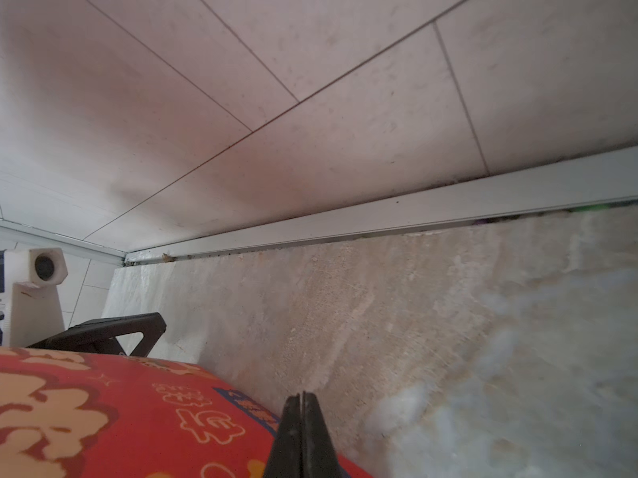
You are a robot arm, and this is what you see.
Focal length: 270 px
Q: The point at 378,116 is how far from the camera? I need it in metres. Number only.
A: 0.122
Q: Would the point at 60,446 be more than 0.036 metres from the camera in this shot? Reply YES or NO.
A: YES.
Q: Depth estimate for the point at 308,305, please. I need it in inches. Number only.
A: 7.2
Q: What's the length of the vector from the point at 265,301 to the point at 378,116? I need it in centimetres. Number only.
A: 15.2
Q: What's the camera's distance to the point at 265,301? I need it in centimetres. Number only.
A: 21.5
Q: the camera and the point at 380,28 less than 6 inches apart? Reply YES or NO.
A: YES.
